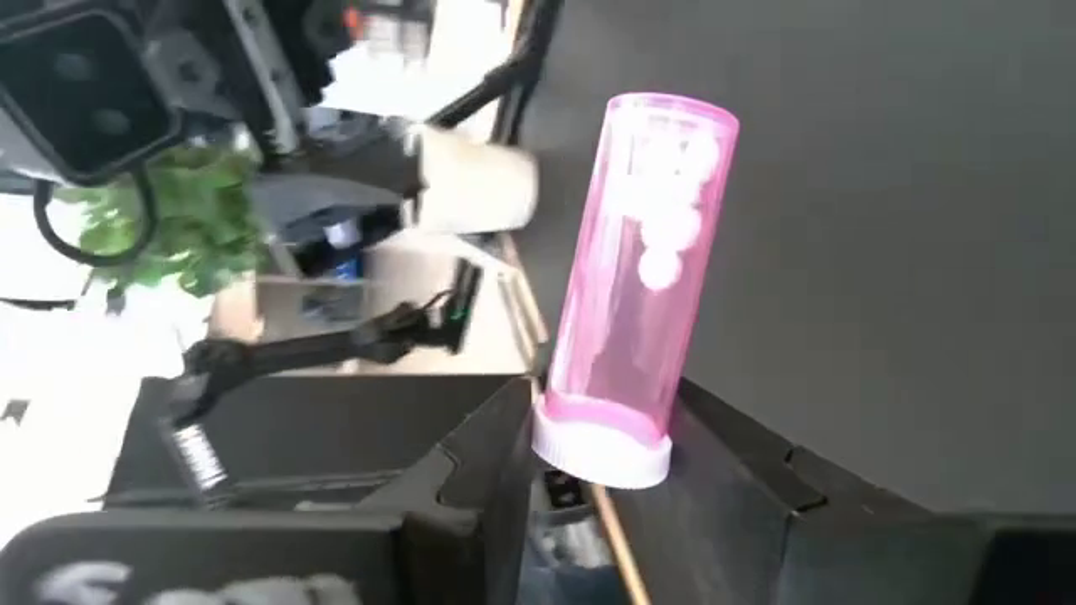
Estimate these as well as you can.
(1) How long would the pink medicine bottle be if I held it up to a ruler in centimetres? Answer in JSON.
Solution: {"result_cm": 6.3}
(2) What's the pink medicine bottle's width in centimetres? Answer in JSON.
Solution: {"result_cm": 2.2}
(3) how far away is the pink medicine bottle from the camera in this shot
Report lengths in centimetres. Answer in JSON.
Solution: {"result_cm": 8.7}
